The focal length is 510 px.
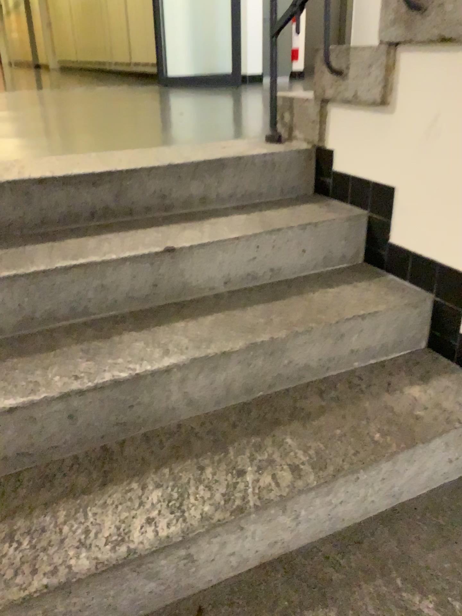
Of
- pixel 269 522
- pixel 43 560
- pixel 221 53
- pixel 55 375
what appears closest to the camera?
pixel 43 560

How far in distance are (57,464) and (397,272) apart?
1049 mm

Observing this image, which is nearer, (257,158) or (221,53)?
(257,158)

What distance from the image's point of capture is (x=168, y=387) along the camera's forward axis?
1.16 metres

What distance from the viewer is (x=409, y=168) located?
4.58 ft

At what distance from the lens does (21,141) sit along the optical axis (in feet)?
6.66

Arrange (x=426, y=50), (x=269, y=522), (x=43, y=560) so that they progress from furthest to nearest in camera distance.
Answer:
(x=426, y=50), (x=269, y=522), (x=43, y=560)

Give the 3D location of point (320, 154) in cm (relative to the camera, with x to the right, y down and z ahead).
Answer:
(31, -50, 176)

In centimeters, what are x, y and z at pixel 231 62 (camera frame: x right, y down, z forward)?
(1, -214, 462)

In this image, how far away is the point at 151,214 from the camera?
5.17ft

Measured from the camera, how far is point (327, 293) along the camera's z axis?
1440 mm

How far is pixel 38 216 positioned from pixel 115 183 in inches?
9.6

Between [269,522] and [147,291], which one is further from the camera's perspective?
[147,291]

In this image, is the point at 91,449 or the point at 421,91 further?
the point at 421,91

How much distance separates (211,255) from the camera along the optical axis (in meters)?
1.42

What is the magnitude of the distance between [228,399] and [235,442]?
139 mm

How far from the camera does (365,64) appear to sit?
1.44 meters

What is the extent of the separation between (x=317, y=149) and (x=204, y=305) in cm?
74

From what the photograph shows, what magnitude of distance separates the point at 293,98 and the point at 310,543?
137 centimetres

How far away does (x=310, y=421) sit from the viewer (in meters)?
1.19

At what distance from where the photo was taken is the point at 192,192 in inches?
64.4

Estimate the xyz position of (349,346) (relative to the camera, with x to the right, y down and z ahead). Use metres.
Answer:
(0.31, 0.12, 1.35)

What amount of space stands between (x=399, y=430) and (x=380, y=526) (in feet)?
0.68
